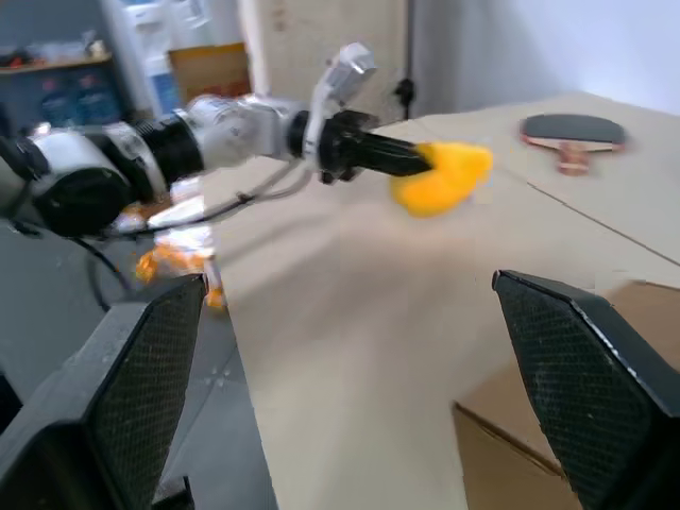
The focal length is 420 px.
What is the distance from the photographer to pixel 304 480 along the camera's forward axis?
9.58 inches

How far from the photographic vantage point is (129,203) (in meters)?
0.332

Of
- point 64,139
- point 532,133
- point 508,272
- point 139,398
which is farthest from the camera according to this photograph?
point 532,133

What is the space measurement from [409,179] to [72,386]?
348 mm

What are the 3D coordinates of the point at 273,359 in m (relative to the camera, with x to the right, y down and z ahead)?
(-0.042, 0.085, 0.326)

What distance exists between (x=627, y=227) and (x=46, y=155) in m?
0.534

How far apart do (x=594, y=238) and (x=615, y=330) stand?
0.422m

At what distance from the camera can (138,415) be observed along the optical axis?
0.216 ft

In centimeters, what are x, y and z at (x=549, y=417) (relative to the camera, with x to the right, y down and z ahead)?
(4.2, 3.2, 7.9)

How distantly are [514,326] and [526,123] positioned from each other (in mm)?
712

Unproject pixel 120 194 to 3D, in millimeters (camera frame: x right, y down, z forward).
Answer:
(-157, -41, 320)

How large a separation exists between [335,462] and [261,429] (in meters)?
0.053

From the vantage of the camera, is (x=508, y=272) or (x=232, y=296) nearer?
(x=508, y=272)

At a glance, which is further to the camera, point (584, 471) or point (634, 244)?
point (634, 244)

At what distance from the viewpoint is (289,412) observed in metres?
0.284

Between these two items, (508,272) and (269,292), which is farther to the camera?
(269,292)

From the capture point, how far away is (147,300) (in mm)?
77

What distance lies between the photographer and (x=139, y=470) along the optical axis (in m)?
0.067

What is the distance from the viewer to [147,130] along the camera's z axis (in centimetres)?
35.7

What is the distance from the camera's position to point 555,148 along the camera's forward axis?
0.618 meters

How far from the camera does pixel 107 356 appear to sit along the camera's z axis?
0.063 m

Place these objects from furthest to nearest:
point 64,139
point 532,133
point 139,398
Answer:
point 532,133
point 64,139
point 139,398

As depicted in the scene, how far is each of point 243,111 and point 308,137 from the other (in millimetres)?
65
